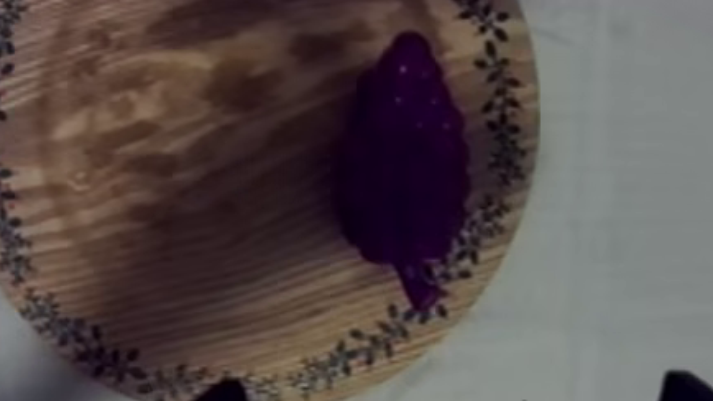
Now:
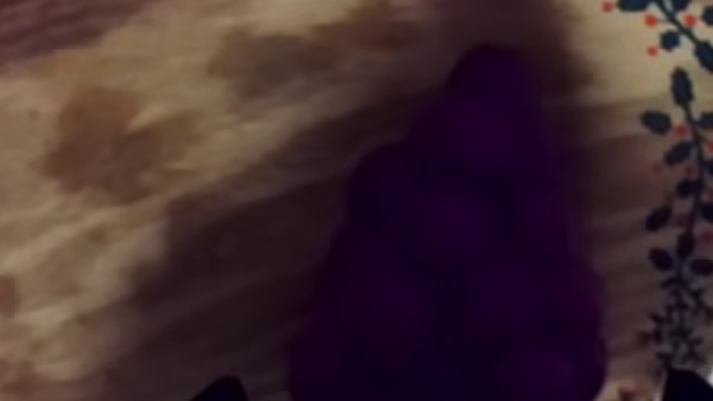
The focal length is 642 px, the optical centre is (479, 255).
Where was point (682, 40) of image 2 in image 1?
[488, 28]
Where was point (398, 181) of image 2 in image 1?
[378, 79]
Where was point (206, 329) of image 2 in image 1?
[280, 173]
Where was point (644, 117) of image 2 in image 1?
[475, 62]
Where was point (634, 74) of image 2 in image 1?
[469, 45]
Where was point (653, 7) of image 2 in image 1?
[474, 16]
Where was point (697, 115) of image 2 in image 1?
[499, 60]
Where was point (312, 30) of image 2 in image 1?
[333, 33]
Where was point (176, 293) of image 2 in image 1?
[266, 155]
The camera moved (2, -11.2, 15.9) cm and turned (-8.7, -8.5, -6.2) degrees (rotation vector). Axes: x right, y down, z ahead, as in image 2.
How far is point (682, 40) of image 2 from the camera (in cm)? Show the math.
Match in image 1: (488, 28)
Lens distortion: too large to triangulate
Depth: about 12.8 cm
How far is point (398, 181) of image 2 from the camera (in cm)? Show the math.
Match in image 1: (378, 79)
Lens distortion: too large to triangulate
Depth: about 10.9 cm
